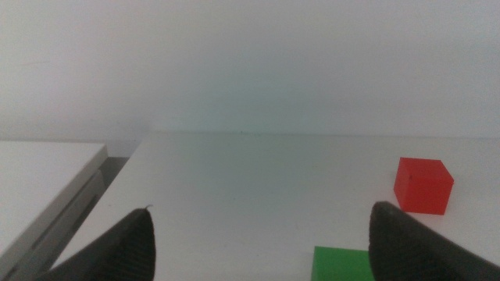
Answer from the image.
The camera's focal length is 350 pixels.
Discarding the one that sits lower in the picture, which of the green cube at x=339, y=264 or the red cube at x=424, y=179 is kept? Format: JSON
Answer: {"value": "the red cube"}
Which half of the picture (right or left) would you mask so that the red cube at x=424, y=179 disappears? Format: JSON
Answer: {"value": "right"}
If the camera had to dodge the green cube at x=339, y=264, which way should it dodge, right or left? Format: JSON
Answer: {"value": "left"}
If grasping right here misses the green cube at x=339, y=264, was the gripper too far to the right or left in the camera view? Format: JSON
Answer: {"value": "left"}
